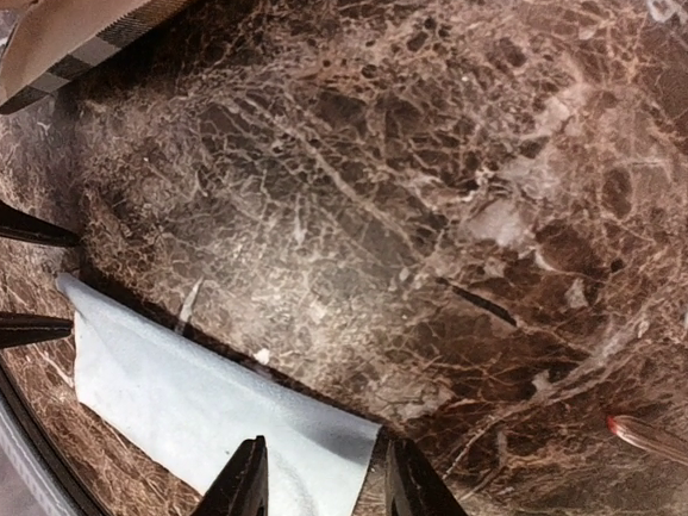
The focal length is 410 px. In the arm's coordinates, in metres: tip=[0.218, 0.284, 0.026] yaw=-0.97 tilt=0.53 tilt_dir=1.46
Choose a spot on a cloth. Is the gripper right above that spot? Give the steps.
Cloth: at (185, 403)
Where the gripper would land: (349, 429)
Error right in the picture ≈ -0.064 m
Error up in the picture ≈ -0.008 m, after correcting for the viewing angle (in raw pixels, the point is above the landing spot)
Picture right, in the arm's axes = (cos(yaw), sin(yaw)) = (cos(-0.97), sin(-0.97)) = (0.565, -0.825)
Picture up, in the arm's axes = (-sin(yaw), cos(yaw)) = (0.825, 0.565)
Move = error right · picture right + error up · picture up = -0.064 · (0.565, -0.825) + (-0.008) · (0.825, 0.565) = (-0.043, 0.048) m
Goal = tip + move = (0.218, 0.284) + (-0.043, 0.048) = (0.175, 0.332) m
Distance to move = √((-0.043)² + 0.048²) = 0.064 m
Lined up (within 0.02 m)? 0.064 ≥ 0.02, so no
